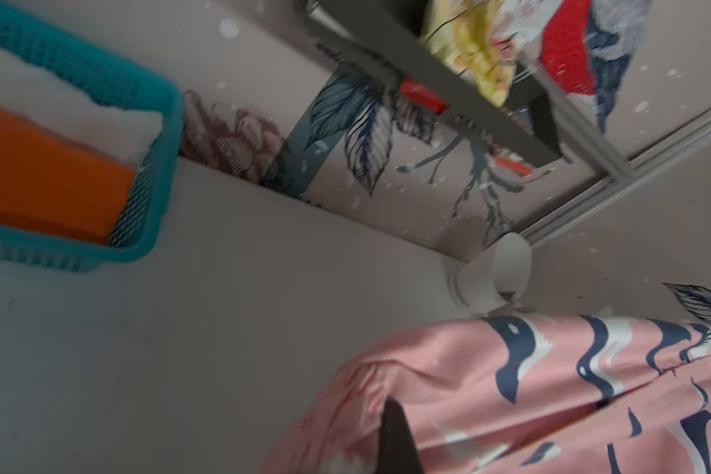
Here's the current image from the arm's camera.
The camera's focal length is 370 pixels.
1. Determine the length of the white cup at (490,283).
About 0.19 m
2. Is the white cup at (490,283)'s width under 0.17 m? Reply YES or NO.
YES
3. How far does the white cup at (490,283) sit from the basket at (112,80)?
About 0.72 m
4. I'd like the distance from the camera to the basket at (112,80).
About 0.47 m
